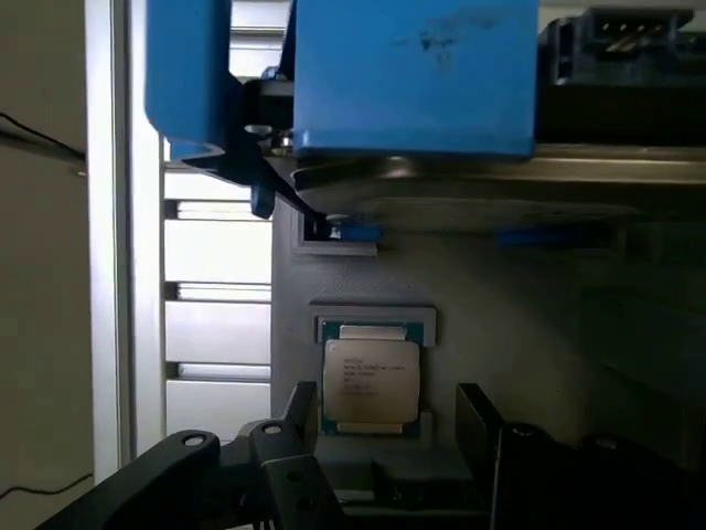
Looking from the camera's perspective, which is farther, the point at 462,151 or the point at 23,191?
the point at 23,191

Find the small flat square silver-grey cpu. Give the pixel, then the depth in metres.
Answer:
(371,380), 0.188 metres

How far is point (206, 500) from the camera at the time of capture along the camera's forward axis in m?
0.097

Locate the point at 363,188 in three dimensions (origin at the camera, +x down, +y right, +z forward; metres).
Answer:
(-0.013, 0.002, 0.067)

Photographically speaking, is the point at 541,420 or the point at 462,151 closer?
the point at 462,151

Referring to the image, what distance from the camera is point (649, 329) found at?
0.150m

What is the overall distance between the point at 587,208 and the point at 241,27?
18.0cm

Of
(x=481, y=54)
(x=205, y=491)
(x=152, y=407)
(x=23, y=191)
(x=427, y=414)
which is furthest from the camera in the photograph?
(x=23, y=191)

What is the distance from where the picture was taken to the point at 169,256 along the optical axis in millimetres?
207

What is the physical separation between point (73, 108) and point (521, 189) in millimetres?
1238

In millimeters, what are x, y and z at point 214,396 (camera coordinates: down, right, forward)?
(62, -67, 212)

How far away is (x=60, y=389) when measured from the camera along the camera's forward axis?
1061mm

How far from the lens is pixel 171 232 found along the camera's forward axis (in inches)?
8.12

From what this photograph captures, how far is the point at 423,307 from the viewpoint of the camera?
0.190 meters

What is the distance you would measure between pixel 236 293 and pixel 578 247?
0.151 metres

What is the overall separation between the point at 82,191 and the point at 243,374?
3.367 feet

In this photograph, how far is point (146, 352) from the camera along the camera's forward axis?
21.1 cm

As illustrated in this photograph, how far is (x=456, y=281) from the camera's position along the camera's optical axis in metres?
0.199
